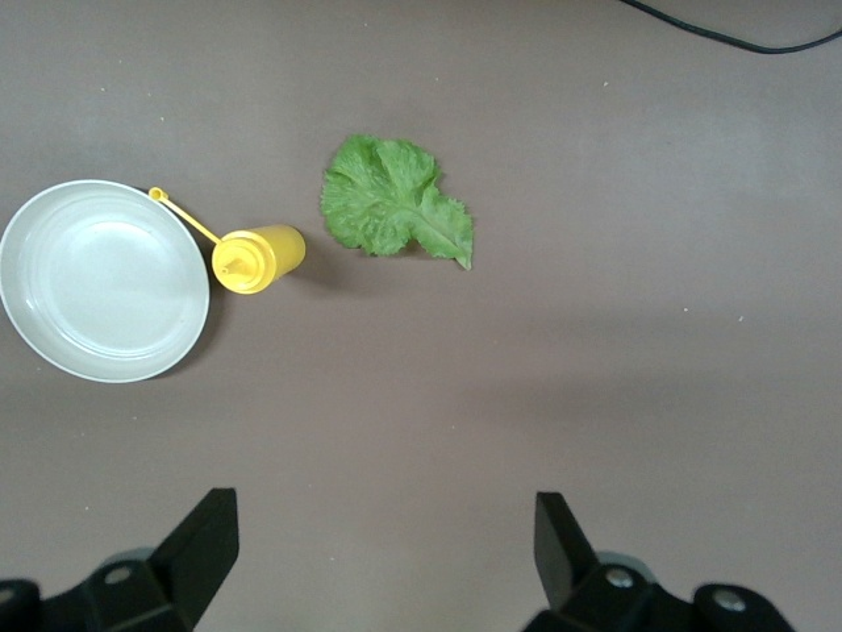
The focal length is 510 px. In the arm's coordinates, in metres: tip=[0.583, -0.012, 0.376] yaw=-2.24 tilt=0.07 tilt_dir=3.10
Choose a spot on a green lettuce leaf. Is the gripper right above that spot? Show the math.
Green lettuce leaf: pixel (384, 203)
Spot straight below the gripper: (396, 314)
Offset right in the image ≈ -0.009 m
Offset up in the image ≈ 0.113 m
Image right, in the arm's axes = (cos(yaw), sin(yaw)) = (cos(-2.24), sin(-2.24)) = (-0.620, -0.784)
Image up, in the arm's axes = (-sin(yaw), cos(yaw)) = (0.784, -0.620)
Move = offset right × image right + offset up × image up = -0.009 × (-0.620, -0.784) + 0.113 × (0.784, -0.620) = (0.094, -0.063) m
Target = tip + move = (0.583, -0.012) + (0.094, -0.063) = (0.677, -0.075) m
Length of the move = √(0.094² + (-0.063)²) = 0.113 m
Lined up (within 0.02 m)? 0.113 ≥ 0.02, so no
